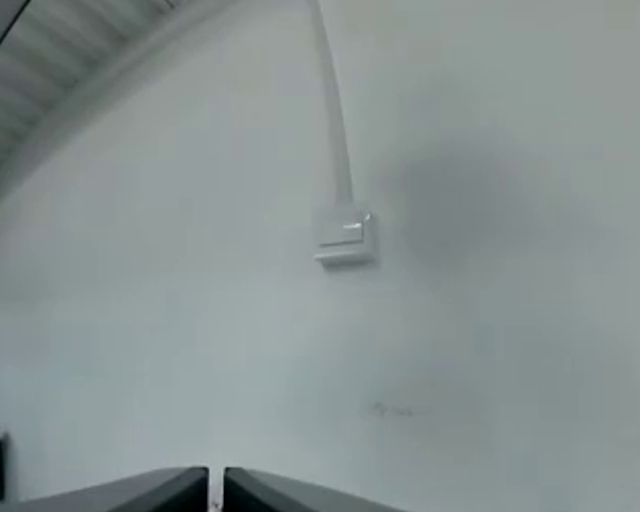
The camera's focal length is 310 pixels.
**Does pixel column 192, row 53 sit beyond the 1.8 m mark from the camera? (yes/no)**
No

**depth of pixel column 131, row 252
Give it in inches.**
27.9 in

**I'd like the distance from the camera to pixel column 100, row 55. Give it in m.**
1.197 m

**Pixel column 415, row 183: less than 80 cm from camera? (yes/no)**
Yes

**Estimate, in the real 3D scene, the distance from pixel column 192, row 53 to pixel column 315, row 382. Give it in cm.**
105.3 cm

